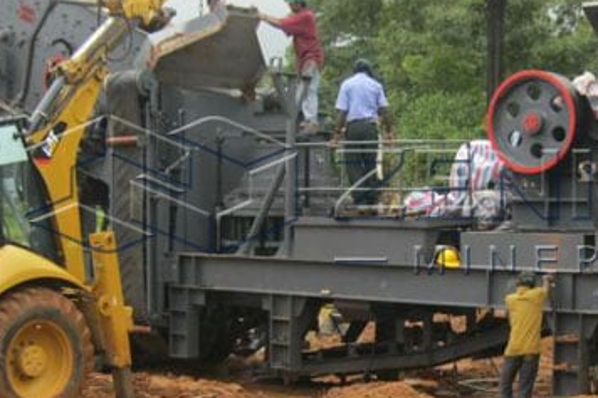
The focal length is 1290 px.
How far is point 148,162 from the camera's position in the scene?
14.5m

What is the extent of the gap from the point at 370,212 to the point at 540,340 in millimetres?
2766

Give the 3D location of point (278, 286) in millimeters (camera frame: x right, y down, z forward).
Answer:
(-218, 919, 13608)

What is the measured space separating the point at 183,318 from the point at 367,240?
2.76 m

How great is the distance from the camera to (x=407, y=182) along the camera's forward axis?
14496 millimetres

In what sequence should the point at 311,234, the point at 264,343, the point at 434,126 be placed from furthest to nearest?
the point at 434,126 > the point at 264,343 > the point at 311,234

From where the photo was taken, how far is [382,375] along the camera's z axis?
48.0 feet

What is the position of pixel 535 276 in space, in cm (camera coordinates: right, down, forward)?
(213, 70, 1152)

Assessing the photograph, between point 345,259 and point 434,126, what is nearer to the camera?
point 345,259

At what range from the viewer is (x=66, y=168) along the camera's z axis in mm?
11559

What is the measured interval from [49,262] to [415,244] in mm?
3552

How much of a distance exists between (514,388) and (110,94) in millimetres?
5479

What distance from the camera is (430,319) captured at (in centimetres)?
1374

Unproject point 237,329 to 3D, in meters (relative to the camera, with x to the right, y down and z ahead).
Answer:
(-0.72, 1.56, 15.42)

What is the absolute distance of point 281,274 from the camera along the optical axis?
13.6 m

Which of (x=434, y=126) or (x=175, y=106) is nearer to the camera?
(x=175, y=106)

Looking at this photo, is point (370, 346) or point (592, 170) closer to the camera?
point (592, 170)

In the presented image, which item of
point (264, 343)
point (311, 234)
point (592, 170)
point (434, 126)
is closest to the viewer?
point (592, 170)

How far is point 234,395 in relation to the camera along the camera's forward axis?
1313cm

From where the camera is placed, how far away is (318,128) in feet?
47.4

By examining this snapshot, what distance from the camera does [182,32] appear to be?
1450 cm

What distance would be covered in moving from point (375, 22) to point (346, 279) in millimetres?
12871

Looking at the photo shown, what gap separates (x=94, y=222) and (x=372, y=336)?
13.3ft
